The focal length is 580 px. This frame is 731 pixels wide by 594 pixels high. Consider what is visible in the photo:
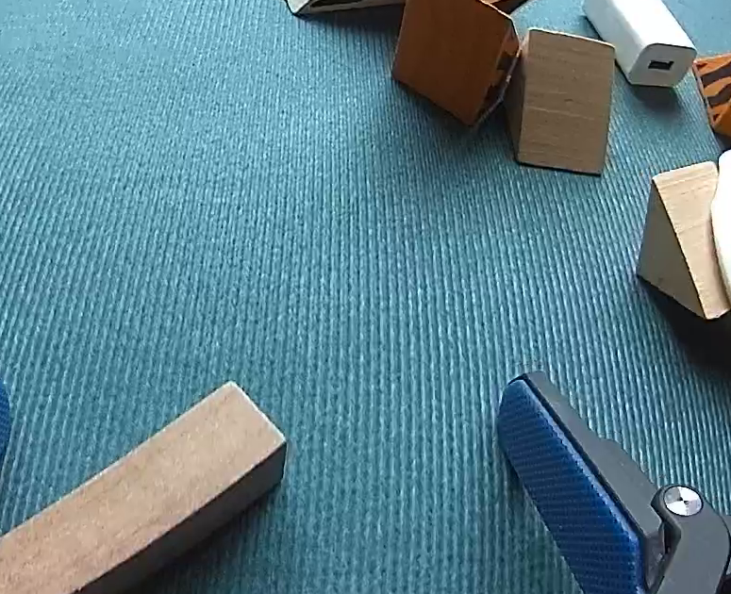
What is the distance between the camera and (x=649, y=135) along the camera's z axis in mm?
176

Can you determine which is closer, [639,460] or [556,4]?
[639,460]

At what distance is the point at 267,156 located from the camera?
145 millimetres

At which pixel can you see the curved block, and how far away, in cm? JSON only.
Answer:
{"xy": [115, 528], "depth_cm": 7.6}

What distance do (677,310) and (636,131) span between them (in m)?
0.066

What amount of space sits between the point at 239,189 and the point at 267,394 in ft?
0.174

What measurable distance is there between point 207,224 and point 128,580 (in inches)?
3.23

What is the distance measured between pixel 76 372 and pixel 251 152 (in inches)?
2.82

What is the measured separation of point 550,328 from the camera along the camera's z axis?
0.442ft

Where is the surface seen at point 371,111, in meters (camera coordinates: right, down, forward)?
(0.002, -0.052, 0.159)

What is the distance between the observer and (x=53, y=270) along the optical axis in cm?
12.0

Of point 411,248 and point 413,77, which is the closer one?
point 411,248

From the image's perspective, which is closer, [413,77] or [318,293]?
[318,293]

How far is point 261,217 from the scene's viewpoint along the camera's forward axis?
0.447ft

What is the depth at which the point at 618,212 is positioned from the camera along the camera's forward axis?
156 mm

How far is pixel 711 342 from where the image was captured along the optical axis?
141 millimetres

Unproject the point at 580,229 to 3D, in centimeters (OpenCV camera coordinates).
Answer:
(5.9, -1.6, 15.1)

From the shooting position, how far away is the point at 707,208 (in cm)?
13.2
